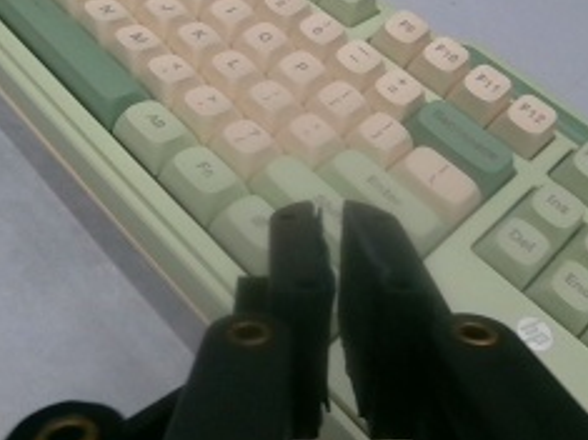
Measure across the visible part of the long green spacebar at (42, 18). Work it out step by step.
Actual size ≈ 1.7 cm
Endpoints: (22, 38), (56, 5)
Apparent size = sqrt((56 - 22)^2 + (38 - 5)^2) = 47 px
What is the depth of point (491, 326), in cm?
7.3
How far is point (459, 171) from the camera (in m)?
0.171
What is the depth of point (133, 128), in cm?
16.3
